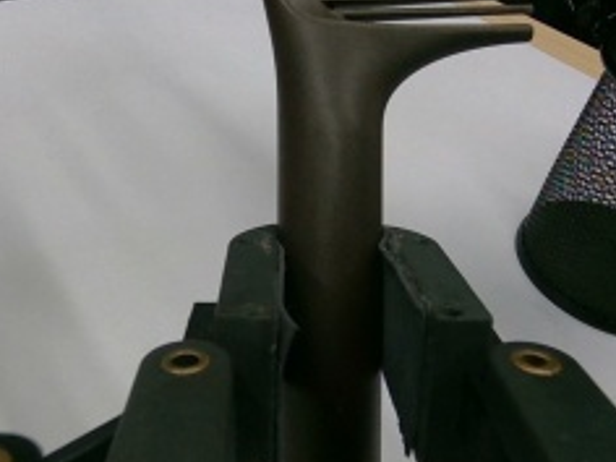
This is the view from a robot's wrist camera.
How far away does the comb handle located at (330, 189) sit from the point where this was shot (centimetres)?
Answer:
I'd say 8.3 centimetres.
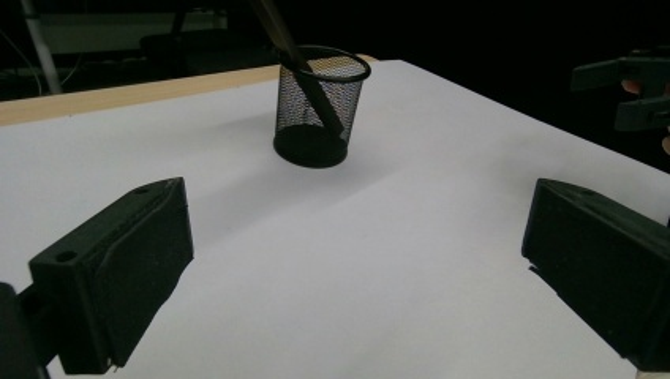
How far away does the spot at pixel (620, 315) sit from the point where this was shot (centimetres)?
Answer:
I'd say 6.9 centimetres.
